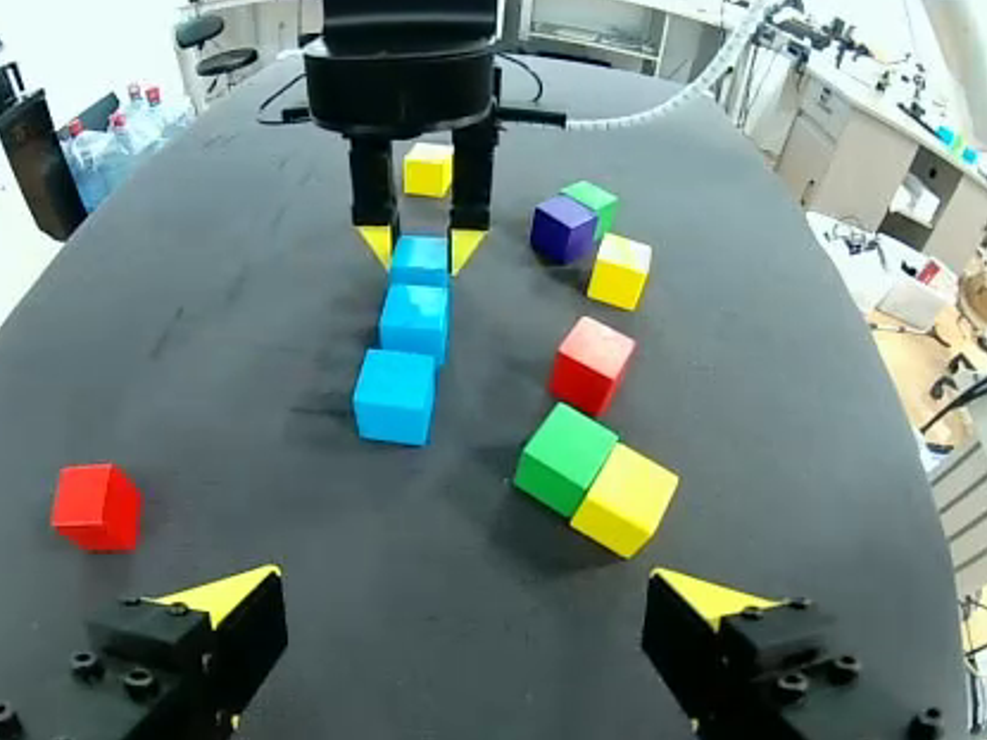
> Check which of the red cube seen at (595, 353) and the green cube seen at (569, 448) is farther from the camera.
the red cube
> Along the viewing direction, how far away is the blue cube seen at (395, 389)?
210 millimeters
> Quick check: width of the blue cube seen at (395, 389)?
32 millimeters
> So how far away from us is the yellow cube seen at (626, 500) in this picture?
183 millimeters
